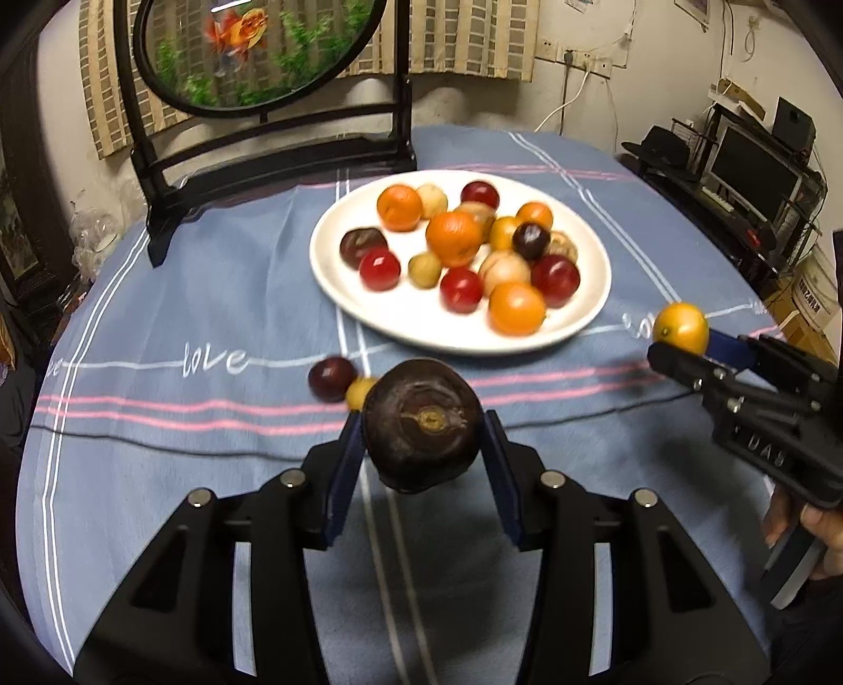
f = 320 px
If the robot visits the small yellow fruit at (680, 324) first and then the dark wrinkled round fruit at (422, 414), which way does it travel between them, right or left?
left
Would nudging the camera rightward bring the small yellow fruit at (680, 324) closer to the middle of the view?
yes
